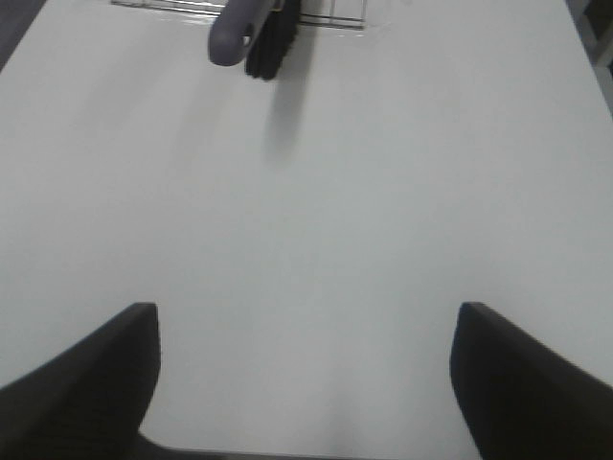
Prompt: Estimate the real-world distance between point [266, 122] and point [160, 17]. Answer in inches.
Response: approx. 8.1 in

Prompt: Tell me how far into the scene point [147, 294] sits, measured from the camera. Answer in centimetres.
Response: approx. 36.5 cm

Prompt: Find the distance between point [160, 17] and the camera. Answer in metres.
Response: approx. 0.560 m

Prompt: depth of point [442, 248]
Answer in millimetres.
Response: approx. 401 mm

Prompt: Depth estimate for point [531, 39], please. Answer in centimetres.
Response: approx. 57.0 cm

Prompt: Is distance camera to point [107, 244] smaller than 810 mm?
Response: yes

